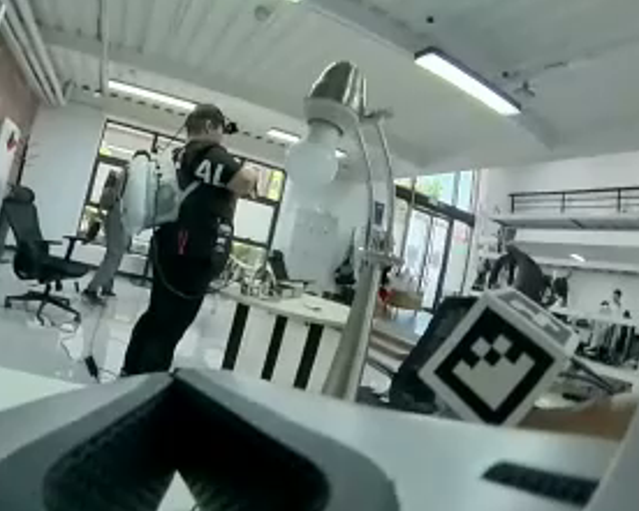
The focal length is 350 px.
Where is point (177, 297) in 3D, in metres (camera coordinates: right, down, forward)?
(-0.667, 0.218, 1.599)

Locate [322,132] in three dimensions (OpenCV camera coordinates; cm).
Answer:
(0.7, -11.4, 32.6)

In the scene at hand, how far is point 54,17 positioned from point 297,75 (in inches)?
107.05

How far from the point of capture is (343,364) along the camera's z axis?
413 mm

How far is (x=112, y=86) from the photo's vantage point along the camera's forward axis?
330.1 cm

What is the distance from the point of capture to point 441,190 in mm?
4975

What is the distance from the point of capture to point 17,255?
195.9cm

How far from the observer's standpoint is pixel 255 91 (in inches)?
151.78

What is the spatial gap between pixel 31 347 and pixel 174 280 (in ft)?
3.699

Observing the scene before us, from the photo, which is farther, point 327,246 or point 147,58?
point 327,246

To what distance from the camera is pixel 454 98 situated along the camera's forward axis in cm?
354.8

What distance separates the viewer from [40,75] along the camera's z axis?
272.6 cm

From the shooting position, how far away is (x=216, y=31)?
2730 mm

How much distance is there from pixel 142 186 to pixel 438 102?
3.369m

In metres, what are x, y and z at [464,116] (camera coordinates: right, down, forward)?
(1.703, -1.481, 3.937)

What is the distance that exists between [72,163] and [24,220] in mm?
1797

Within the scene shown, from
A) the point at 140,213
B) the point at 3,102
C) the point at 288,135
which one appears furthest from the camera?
the point at 288,135

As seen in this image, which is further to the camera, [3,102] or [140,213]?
[3,102]

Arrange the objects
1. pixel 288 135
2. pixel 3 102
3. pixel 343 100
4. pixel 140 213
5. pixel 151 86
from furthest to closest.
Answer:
pixel 288 135
pixel 151 86
pixel 3 102
pixel 140 213
pixel 343 100

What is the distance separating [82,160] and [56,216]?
2.623 feet

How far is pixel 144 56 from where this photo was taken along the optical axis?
10.142ft

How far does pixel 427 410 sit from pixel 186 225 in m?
1.292
